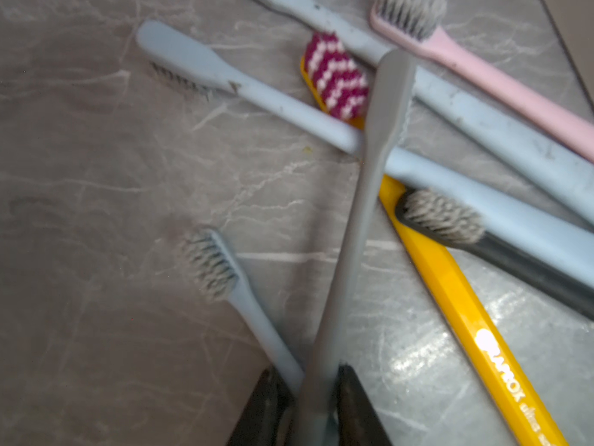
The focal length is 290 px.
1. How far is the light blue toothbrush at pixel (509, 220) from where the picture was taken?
approx. 8.5 cm
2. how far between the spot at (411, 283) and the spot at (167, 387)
approx. 8.9 cm
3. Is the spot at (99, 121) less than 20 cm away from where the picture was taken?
yes
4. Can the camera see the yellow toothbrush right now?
yes
